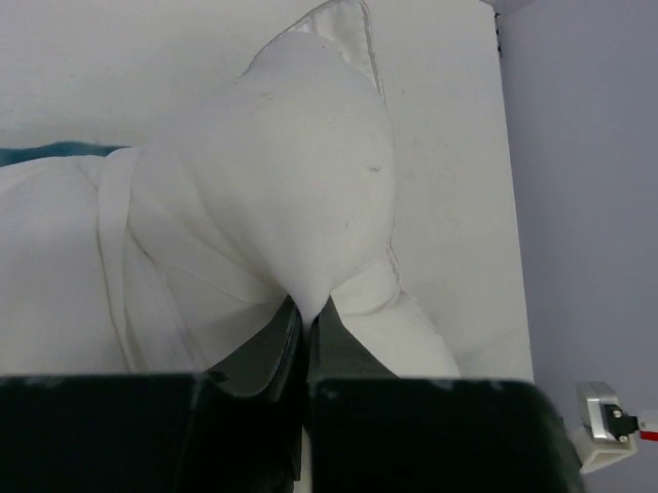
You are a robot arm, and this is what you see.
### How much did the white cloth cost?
I can't tell what the white cloth cost from a photo.

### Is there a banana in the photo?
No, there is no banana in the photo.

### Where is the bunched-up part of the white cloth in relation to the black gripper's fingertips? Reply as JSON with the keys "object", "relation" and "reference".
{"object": "bunched-up part of the white cloth", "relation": "between", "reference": "black gripper's fingertips"}

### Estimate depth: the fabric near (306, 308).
~12.1 cm

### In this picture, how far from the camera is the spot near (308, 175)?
~14.6 cm

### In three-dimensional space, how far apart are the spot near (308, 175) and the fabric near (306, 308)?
~5.0 cm

